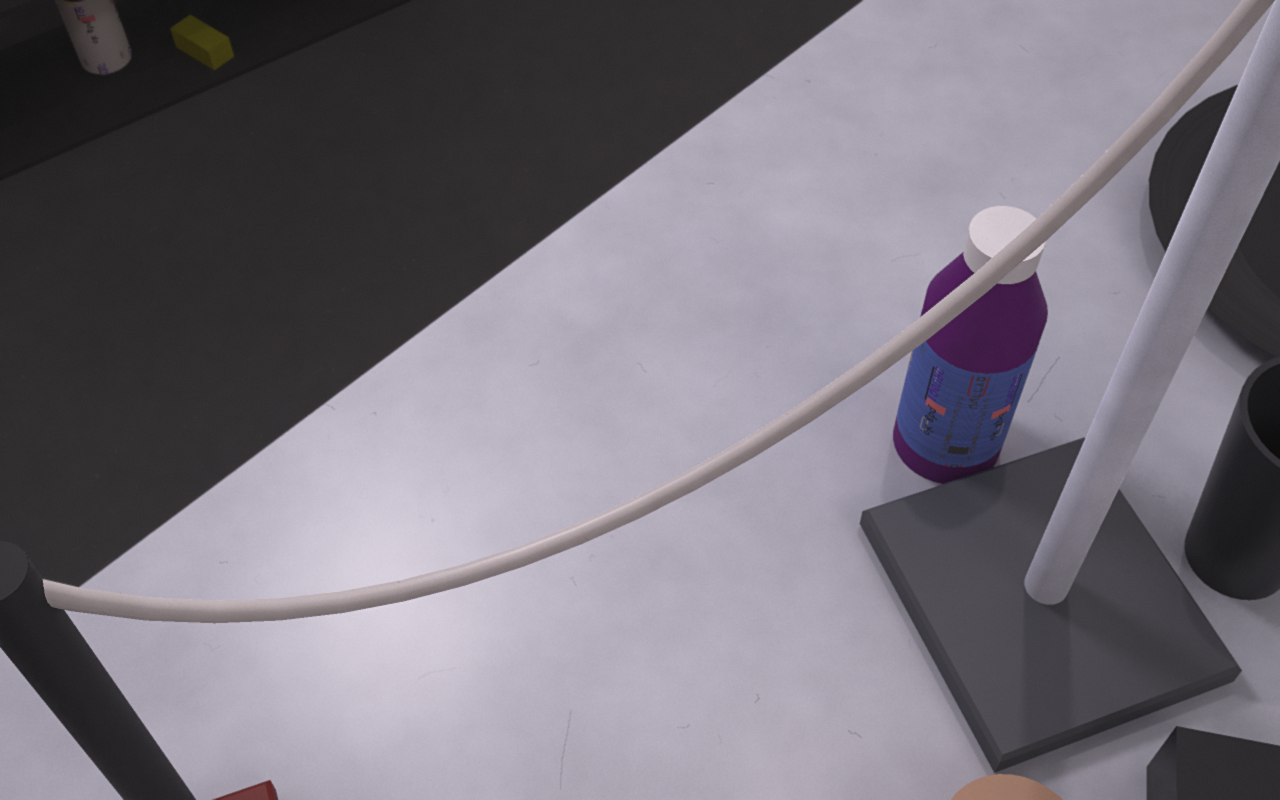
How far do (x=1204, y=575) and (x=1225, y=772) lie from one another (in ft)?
0.373

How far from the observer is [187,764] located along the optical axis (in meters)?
0.589

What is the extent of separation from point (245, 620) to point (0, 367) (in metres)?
1.516

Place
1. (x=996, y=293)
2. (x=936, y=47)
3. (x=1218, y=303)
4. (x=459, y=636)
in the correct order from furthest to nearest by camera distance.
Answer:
(x=936, y=47)
(x=1218, y=303)
(x=459, y=636)
(x=996, y=293)

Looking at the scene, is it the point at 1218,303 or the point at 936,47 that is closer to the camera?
the point at 1218,303

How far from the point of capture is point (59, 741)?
23.44 inches

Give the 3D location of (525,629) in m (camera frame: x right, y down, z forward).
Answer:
(-0.050, 0.100, 0.625)

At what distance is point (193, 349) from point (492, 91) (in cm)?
57.9

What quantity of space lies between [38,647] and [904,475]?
1.344 feet

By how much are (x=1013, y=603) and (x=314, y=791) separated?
302 millimetres

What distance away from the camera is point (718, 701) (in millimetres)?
605

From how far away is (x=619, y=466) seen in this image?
67.5cm

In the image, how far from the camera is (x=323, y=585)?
638mm

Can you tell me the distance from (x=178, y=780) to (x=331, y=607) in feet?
0.336

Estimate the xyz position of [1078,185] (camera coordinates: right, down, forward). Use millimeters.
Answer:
(121, -59, 396)

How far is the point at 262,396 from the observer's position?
1.736m

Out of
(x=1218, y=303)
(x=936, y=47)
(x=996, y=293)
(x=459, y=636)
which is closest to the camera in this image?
(x=996, y=293)

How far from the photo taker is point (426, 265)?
1859mm

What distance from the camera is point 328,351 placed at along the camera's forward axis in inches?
69.93

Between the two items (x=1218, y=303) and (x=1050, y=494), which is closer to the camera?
(x=1050, y=494)

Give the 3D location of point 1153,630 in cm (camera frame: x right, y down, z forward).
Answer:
(21.7, 9.7, 60.7)

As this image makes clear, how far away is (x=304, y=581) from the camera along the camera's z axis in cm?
63.9
